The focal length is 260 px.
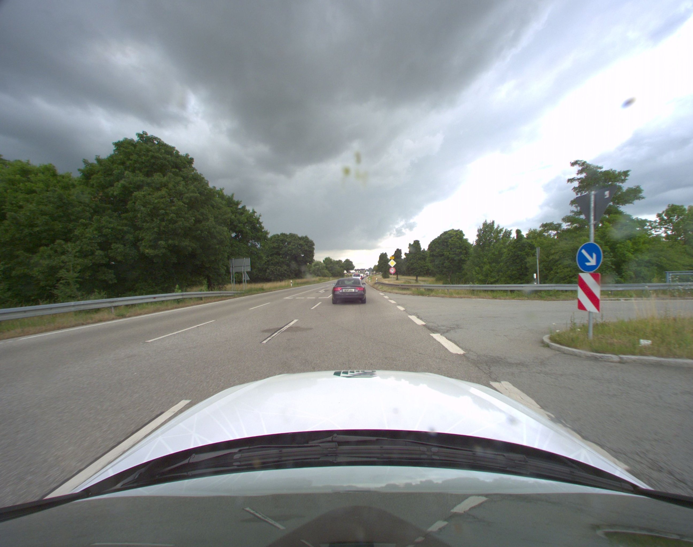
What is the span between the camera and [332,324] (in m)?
7.96

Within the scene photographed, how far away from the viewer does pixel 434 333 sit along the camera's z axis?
262 inches

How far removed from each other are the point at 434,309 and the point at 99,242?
1850 centimetres

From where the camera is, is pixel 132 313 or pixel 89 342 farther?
pixel 132 313

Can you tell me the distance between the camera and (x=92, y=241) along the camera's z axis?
47.8 feet

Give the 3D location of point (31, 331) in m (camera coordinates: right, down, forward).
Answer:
(-9.04, 1.66, 7.34)

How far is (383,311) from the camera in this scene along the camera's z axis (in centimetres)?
1053

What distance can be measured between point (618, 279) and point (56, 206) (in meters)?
32.1

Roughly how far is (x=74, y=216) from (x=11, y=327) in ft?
35.7

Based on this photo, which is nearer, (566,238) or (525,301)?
(525,301)

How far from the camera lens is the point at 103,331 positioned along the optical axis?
7.44 meters

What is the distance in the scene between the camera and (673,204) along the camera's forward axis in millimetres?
27978

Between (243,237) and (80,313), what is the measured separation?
2394cm

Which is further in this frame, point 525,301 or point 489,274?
point 489,274

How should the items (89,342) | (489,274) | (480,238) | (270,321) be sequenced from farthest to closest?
(480,238) > (489,274) > (270,321) > (89,342)

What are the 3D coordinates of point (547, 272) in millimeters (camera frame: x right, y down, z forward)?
(17845, 34, 23602)

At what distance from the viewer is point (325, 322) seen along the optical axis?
8.47m

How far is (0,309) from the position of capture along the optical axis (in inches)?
329

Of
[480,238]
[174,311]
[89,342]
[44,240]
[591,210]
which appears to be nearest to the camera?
[89,342]

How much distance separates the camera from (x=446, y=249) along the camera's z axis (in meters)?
44.4

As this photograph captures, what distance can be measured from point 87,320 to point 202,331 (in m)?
5.24

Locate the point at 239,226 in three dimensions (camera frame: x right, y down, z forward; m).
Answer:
(-13.07, -5.28, 30.24)

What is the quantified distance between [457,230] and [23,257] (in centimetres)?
4792
